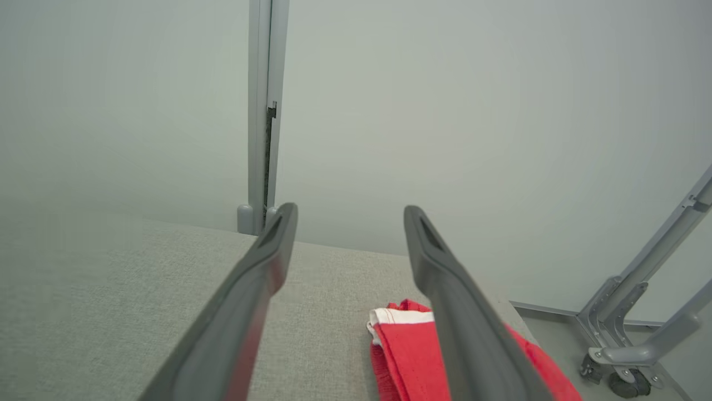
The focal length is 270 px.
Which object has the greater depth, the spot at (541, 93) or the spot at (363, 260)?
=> spot at (541, 93)
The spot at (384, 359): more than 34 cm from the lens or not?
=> no
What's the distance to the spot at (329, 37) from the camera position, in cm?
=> 51.7
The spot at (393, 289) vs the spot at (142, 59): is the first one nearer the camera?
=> yes
